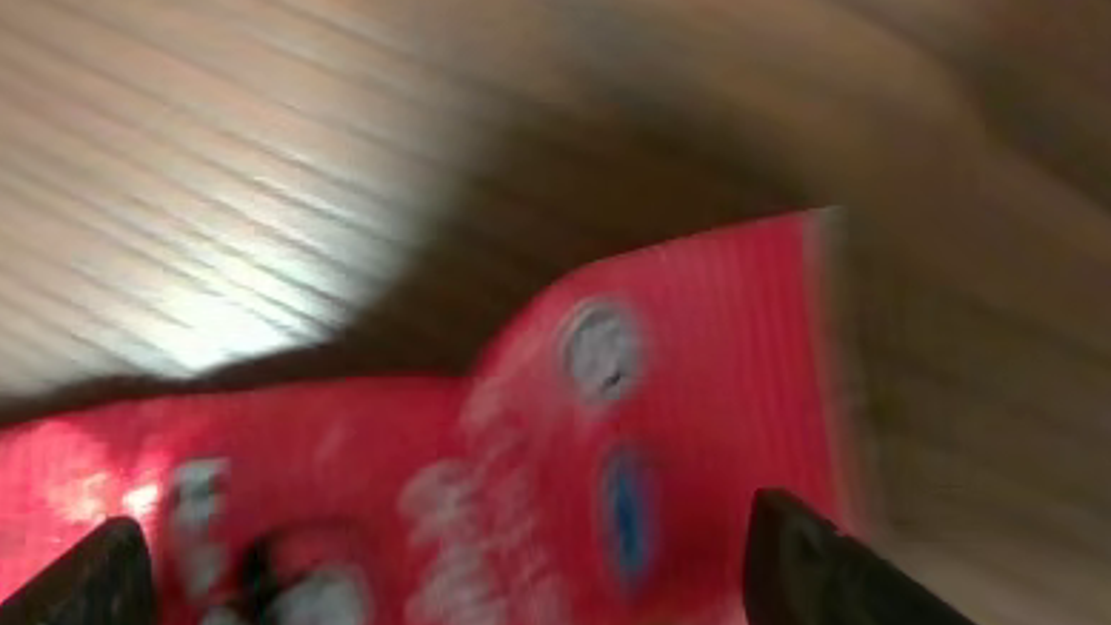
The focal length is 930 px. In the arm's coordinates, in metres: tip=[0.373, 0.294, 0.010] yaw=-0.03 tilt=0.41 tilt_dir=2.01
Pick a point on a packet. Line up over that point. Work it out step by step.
Packet: at (446, 546)
Going straight down, the gripper lands at: (428, 584)
Error right in the image ~ 0.002 m
Error up in the image ~ 0.004 m
Image right, in the arm's axes = (cos(yaw), sin(yaw)) = (cos(-0.03), sin(-0.03)) = (1.000, -0.030)
Image up, in the arm's axes = (-sin(yaw), cos(yaw)) = (0.030, 1.000)
Move = error right * image right + error up * image up = 0.002 * (1.000, -0.030) + 0.004 * (0.030, 1.000) = (0.002, 0.004) m
New position = tip + move = (0.373, 0.294) + (0.002, 0.004) = (0.375, 0.298) m
Length of the move = sqrt(0.002**2 + 0.004**2) = 0.004 m
Lined up to begin with (within 0.02 m)? 0.004 < 0.02, so yes
